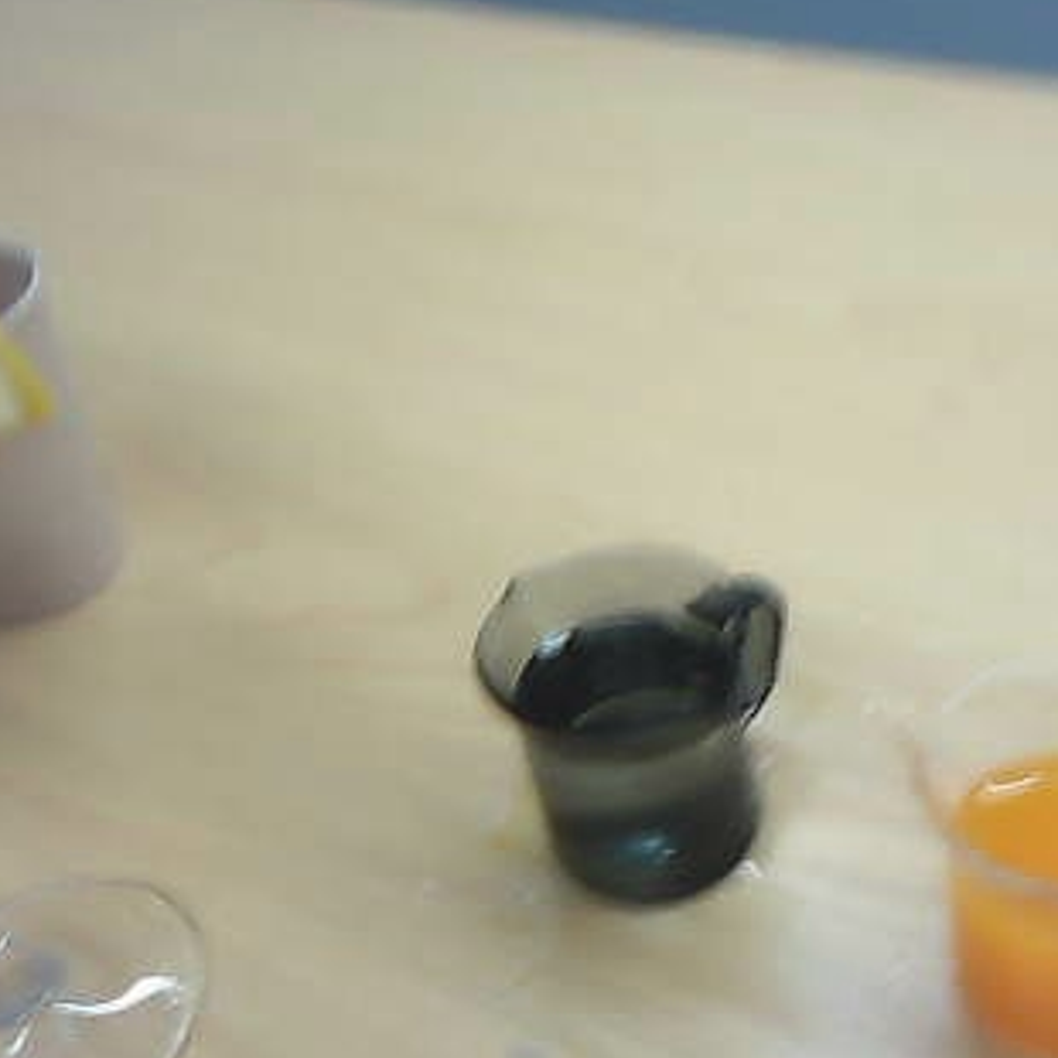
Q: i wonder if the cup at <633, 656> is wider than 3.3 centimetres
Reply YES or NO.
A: YES
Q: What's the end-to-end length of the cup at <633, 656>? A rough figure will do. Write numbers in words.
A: eight centimetres
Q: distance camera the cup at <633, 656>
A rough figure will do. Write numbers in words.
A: thirty-six centimetres
